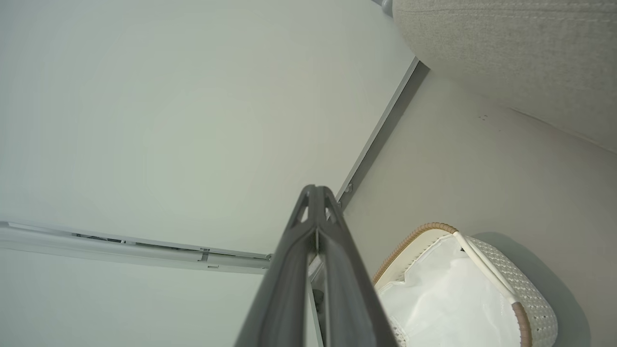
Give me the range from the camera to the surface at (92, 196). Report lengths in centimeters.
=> 71.7 cm
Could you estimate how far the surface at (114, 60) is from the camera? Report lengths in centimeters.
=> 54.3 cm
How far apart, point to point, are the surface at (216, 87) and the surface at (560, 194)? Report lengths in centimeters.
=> 74.3 cm
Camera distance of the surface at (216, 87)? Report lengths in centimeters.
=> 62.2 cm
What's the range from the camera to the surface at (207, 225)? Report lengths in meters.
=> 0.865 m
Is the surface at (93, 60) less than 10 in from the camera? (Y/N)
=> N
